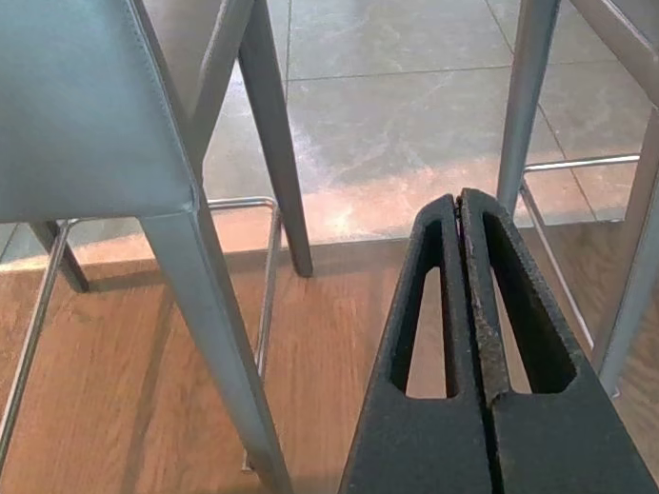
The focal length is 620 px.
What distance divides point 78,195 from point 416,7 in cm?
157.9

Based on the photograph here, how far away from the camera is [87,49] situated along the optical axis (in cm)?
33.7

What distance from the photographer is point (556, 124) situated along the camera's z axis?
132.4cm

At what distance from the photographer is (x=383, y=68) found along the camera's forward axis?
1.56 meters

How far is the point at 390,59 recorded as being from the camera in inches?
62.68

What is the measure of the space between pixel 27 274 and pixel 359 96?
0.80 meters

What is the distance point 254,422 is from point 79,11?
421 mm

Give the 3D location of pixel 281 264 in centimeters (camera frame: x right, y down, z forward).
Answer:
(-7.9, 3.1, 111.6)

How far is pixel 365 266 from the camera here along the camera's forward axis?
1090mm

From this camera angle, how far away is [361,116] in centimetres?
142.6

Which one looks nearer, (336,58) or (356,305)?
(356,305)

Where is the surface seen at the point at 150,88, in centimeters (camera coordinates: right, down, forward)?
(-9.8, -8.9, 35.8)

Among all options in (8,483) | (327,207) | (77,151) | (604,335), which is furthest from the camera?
(327,207)

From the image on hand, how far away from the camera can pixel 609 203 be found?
3.731 feet

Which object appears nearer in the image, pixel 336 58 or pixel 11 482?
pixel 11 482

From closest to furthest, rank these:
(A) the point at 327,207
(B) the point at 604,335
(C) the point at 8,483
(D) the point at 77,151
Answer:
(D) the point at 77,151 < (B) the point at 604,335 < (C) the point at 8,483 < (A) the point at 327,207

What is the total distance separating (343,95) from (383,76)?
12.8 cm

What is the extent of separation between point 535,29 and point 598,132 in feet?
1.99

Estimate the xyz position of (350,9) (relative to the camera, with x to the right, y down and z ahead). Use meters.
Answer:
(0.070, -0.703, 1.804)

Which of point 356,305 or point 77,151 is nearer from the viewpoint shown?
point 77,151

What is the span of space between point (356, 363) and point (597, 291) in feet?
1.41

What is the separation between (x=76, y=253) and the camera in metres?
1.17

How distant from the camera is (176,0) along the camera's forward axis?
0.57 meters
